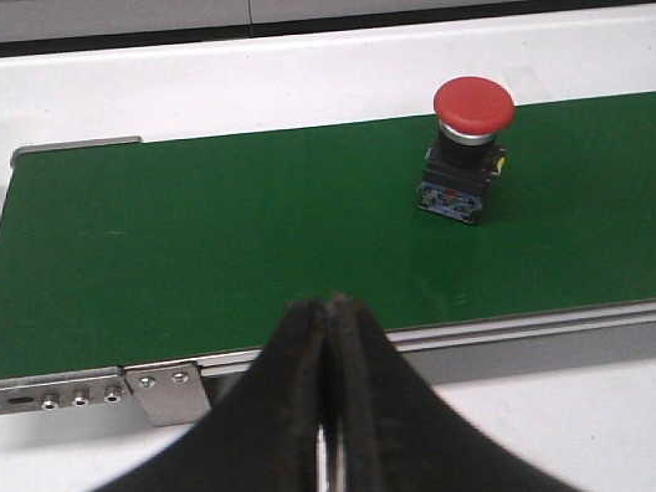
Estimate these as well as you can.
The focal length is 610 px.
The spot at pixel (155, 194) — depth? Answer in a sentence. From where the picture was taken, the spot at pixel (155, 194) is about 0.351 m away.
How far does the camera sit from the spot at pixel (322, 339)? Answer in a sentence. The camera is separated from the spot at pixel (322, 339) by 0.101 m.
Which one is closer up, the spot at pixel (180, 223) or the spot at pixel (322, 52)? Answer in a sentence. For the spot at pixel (180, 223) versus the spot at pixel (322, 52), closer to the camera is the spot at pixel (180, 223).
